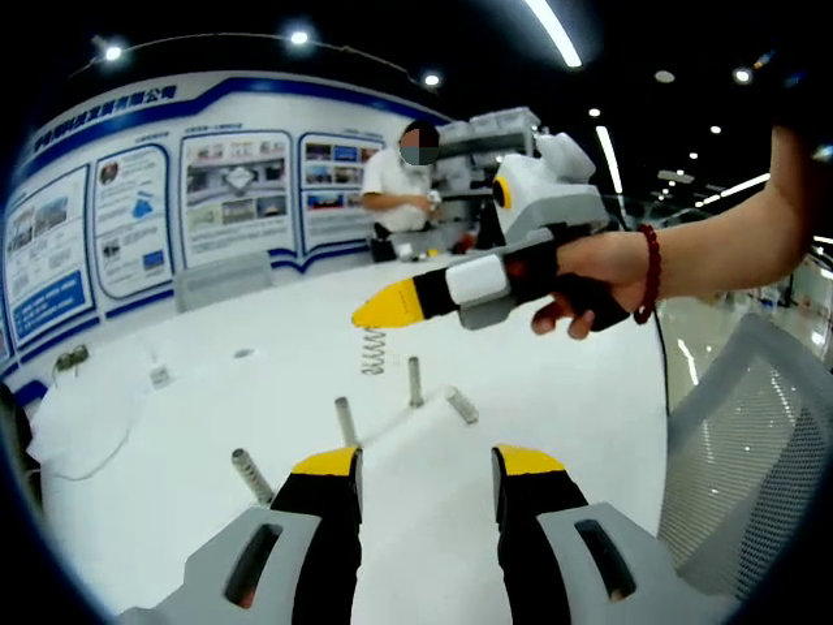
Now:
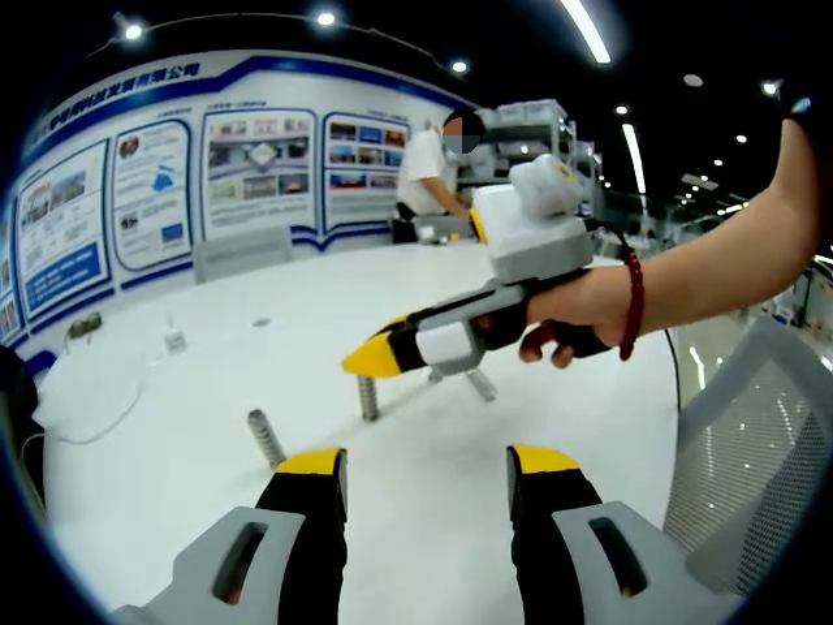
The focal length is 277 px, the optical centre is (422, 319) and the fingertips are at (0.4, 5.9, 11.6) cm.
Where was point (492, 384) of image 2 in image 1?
[474, 407]
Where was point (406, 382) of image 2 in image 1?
[388, 409]
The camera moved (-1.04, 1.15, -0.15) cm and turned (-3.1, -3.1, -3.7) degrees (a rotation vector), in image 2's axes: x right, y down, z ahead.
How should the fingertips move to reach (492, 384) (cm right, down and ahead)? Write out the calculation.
Match in image 1: (474, 407)
Lens distortion: too large to triangulate
Estimated depth: about 27.9 cm
Right of the camera: about 7.4 cm
Down from the camera: about 6.9 cm
From the fingertips = (right, down, depth) - fingertips = (7.4, 6.9, 27.9) - (0.4, 5.9, 11.6) = (7.0, 1.0, 16.3) cm
Is that point where the fingertips would close? no
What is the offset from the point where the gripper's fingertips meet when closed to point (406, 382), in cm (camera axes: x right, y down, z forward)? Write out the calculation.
Match in image 1: (388, 409)
Lens distortion: small
Corrected for the turn = (388, 409) rotated by (3.1, 3.1, 3.7) degrees = (398, 390)
Shift in x = 398 - 406 = -8 px, too small to triangulate
Estimated depth: about 29.9 cm
Right of the camera = (x - centre x) * depth / focal length = (406 - 422) * 29.9 / 277 = -1.7 cm
Down from the camera = (y - centre y) * depth / focal length = (382 - 319) * 29.9 / 277 = 6.8 cm
From the fingertips = (right, down, depth) - fingertips = (-1.7, 6.8, 29.9) - (0.4, 5.9, 11.6) = (-2.1, 0.9, 18.3) cm
Is that point where the fingertips would close? no
